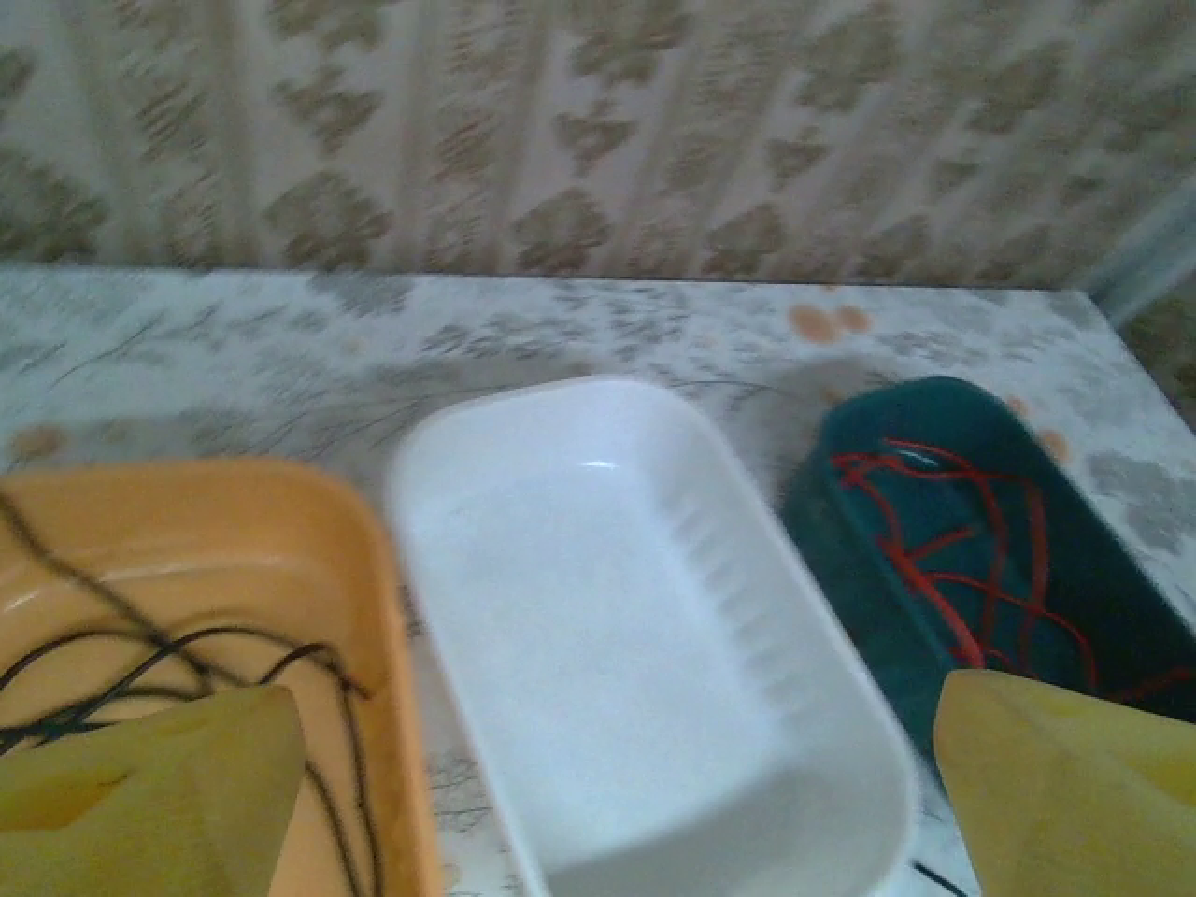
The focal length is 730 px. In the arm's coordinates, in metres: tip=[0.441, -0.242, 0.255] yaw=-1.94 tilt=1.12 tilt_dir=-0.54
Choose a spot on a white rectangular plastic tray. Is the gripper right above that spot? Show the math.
White rectangular plastic tray: at (683, 729)
Where the gripper would land: (445, 873)
Error right in the image ≈ 0.109 m
Error up in the image ≈ 0.068 m
Image right, in the arm's axes = (cos(yaw), sin(yaw)) = (cos(-1.94), sin(-1.94)) = (-0.361, -0.933)
Image up, in the arm's axes = (-sin(yaw), cos(yaw)) = (0.933, -0.361)
Move = error right * image right + error up * image up = 0.109 * (-0.361, -0.933) + 0.068 * (0.933, -0.361) = (0.024, -0.126) m
New position = tip + move = (0.441, -0.242) + (0.024, -0.126) = (0.465, -0.368) m
Length of the move = sqrt(0.024^2 + (-0.126)^2) = 0.128 m
Lined up (within 0.02 m)? 0.128 >= 0.02, so no
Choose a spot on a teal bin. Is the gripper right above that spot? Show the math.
Teal bin: at (1097, 589)
Where the gripper would land: (445, 873)
Error right in the image ≈ 0.353 m
Error up in the image ≈ 0.150 m
Image right, in the arm's axes = (cos(yaw), sin(yaw)) = (cos(-1.94), sin(-1.94)) = (-0.361, -0.933)
Image up, in the arm's axes = (-sin(yaw), cos(yaw)) = (0.933, -0.361)
Move = error right * image right + error up * image up = 0.353 * (-0.361, -0.933) + 0.150 * (0.933, -0.361) = (0.013, -0.383) m
New position = tip + move = (0.441, -0.242) + (0.013, -0.383) = (0.454, -0.625) m
Length of the move = sqrt(0.013^2 + (-0.383)^2) = 0.383 m
Lined up (within 0.02 m)? 0.383 >= 0.02, so no
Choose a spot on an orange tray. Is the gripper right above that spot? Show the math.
Orange tray: at (264, 542)
Where the gripper would land: (445, 873)
Error right in the image ≈ -0.085 m
Error up in the image ≈ 0.123 m
Image right, in the arm's axes = (cos(yaw), sin(yaw)) = (cos(-1.94), sin(-1.94)) = (-0.361, -0.933)
Image up, in the arm's axes = (-sin(yaw), cos(yaw)) = (0.933, -0.361)
Move = error right * image right + error up * image up = -0.085 * (-0.361, -0.933) + 0.123 * (0.933, -0.361) = (0.145, 0.035) m
New position = tip + move = (0.441, -0.242) + (0.145, 0.035) = (0.586, -0.207) m
Length of the move = sqrt(0.145^2 + 0.035^2) = 0.149 m
Lined up (within 0.02 m)? 0.149 >= 0.02, so no
